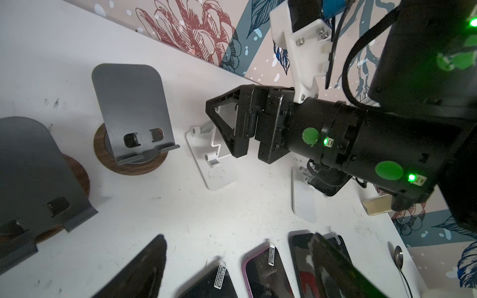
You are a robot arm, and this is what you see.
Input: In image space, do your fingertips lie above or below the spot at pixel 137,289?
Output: Above.
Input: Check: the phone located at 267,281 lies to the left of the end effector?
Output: No.
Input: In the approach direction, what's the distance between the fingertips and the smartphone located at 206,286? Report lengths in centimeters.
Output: 4.8 centimeters.
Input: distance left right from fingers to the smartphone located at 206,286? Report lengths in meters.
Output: 0.038 meters left.
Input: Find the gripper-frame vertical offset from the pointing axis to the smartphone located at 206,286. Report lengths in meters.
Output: 0.149 meters down.
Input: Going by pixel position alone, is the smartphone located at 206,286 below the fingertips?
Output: Yes.
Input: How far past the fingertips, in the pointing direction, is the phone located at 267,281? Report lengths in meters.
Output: 0.072 meters.
